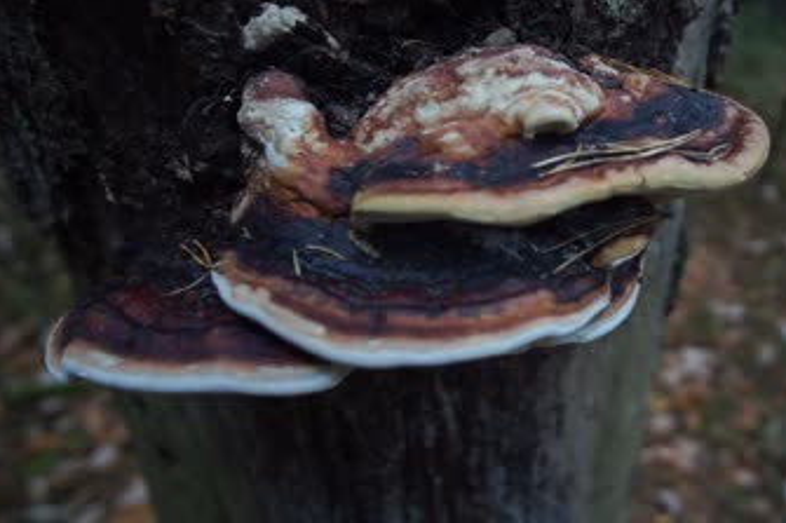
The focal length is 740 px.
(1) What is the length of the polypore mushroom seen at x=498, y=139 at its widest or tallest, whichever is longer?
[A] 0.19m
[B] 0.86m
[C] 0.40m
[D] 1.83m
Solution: [A]
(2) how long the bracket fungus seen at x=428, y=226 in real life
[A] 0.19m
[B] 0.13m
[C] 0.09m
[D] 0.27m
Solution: [D]
